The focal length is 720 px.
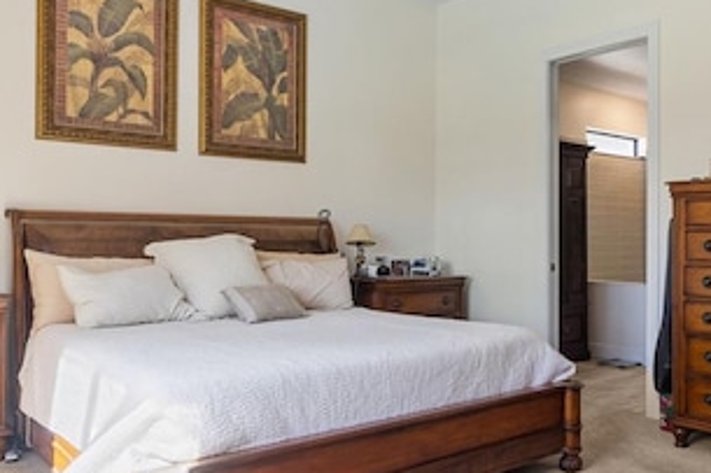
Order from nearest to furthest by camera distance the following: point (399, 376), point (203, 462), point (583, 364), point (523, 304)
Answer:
point (203, 462) < point (399, 376) < point (523, 304) < point (583, 364)

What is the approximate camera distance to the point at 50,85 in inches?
172

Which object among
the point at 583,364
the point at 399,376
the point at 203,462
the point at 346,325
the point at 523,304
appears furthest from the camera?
the point at 583,364

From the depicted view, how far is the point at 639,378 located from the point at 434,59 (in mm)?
3093

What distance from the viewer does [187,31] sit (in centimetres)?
483

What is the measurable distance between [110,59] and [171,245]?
1.24 m

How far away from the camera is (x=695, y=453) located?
135 inches

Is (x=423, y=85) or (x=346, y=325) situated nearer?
(x=346, y=325)

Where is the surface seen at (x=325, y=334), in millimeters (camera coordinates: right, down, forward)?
(-115, 431, 3219)

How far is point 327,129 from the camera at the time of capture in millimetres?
5414

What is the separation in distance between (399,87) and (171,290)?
8.90ft

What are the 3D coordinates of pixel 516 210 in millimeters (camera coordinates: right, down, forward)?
(1211, -192, 5232)

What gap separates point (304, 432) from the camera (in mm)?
2486

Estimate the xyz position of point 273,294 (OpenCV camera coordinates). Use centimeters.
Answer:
(-40, 30, 385)

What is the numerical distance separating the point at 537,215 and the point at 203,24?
8.47 ft

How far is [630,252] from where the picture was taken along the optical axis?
7485 mm

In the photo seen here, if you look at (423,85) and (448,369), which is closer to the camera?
(448,369)

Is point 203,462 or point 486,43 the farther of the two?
point 486,43

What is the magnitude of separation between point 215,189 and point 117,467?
2.78 metres

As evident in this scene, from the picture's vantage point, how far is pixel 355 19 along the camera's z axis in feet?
18.2

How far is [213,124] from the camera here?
16.2 ft

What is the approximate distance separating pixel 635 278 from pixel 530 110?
135 inches

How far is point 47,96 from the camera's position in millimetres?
4373
